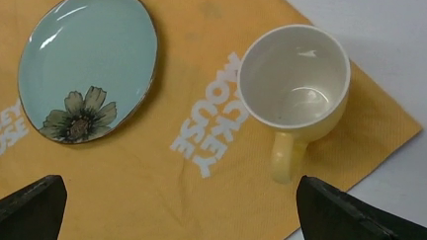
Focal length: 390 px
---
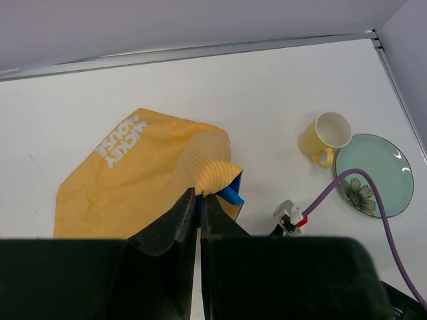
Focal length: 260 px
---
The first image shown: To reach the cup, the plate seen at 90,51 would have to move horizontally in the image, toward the right.
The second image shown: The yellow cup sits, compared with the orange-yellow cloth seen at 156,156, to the right in the photo.
